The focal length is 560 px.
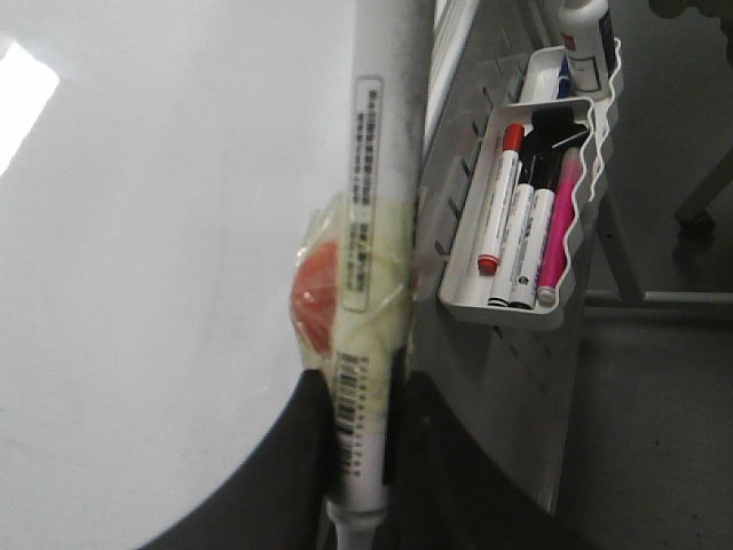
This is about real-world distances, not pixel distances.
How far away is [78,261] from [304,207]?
0.094 meters

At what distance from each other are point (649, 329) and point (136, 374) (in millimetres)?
992

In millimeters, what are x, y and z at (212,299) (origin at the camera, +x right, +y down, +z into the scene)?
(-63, 19, 231)

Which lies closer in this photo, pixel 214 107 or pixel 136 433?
pixel 136 433

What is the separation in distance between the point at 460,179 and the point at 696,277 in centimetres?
76.1

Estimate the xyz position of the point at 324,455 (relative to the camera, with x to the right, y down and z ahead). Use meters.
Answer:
(-0.007, 0.031, 0.087)

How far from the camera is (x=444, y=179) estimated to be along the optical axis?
1.384 ft

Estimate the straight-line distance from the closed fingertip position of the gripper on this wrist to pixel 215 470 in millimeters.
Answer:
118

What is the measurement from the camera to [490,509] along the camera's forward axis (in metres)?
0.070

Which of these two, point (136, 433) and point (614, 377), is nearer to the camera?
point (136, 433)

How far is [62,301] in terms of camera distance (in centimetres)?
21.6

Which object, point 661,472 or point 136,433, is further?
point 661,472

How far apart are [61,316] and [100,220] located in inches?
1.62

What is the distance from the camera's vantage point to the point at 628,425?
3.088 feet

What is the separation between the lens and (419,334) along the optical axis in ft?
1.257

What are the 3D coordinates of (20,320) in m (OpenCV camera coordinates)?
(-0.127, 0.025, 0.209)

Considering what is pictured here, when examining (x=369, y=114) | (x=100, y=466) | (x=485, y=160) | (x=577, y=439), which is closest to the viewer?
(x=369, y=114)

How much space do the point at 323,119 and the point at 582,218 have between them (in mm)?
233

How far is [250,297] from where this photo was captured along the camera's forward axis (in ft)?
0.775

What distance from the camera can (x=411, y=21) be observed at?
0.282 feet

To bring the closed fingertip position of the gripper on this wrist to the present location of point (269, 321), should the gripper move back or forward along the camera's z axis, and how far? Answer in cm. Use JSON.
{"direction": "forward", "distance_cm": 11.8}

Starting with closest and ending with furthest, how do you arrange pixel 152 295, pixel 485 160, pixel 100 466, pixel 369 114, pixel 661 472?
1. pixel 369 114
2. pixel 100 466
3. pixel 152 295
4. pixel 485 160
5. pixel 661 472

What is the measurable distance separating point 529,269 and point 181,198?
0.248 metres

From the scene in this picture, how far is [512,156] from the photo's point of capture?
465 millimetres

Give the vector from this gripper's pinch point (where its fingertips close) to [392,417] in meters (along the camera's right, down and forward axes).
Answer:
(0.005, -0.004, -0.017)

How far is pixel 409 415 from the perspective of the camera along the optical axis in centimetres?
9.5

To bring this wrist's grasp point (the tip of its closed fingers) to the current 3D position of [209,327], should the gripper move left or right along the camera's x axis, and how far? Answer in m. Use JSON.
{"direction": "left", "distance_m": 0.063}
